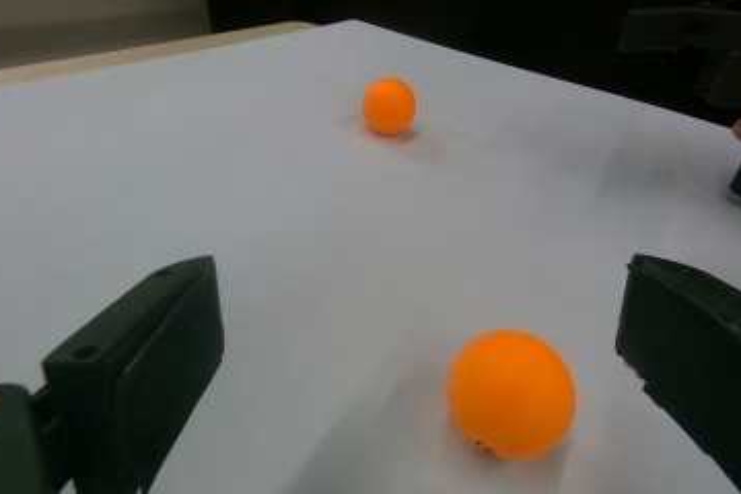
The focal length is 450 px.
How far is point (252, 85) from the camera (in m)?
0.38
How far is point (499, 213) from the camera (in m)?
0.27
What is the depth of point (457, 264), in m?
0.23
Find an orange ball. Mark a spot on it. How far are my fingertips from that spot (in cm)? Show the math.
Where the fingertips would meet: at (411, 276), depth ≈ 11.4 cm
Orange ball: at (509, 377), depth ≈ 13.3 cm
Forward = object depth − fingertip depth = 13.3 − 11.4 = 1.9 cm
Right of the fingertips ≈ 3.1 cm
Down from the fingertips ≈ 3.1 cm
Total distance = √(forward² + right² + down²) = √(1.9² + 3.1² + 3.1²) = 4.8 cm
